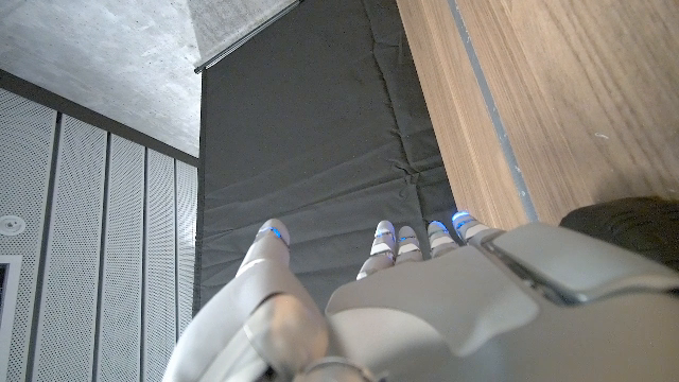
Please determine how far apart pixel column 237, row 257 and the black curtain at column 317, row 159 are. Report lengths in centimeters. Return JSON.
Answer:
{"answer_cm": 39.8}
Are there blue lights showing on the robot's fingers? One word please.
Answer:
Yes
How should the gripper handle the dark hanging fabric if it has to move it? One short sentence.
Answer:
Pinch it gently and pull slowly so it doesn't snag or tear.
Out of the black curtain at column 317, row 159 and pixel column 229, row 77, which one is the farther away? Return JSON.
Answer:
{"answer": "pixel column 229, row 77"}
What's the distance between pixel column 172, row 208 and pixel column 106, row 209, in centimeters? Return JSON.
Answer:
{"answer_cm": 35.4}
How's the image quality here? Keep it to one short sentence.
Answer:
The scene is fairly well lit, but the image looks a bit soft and grainy.
Along the viewing direction, how far away is pixel column 106, row 209, in centimeters? Return JSON.
Answer:
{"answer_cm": 122.6}
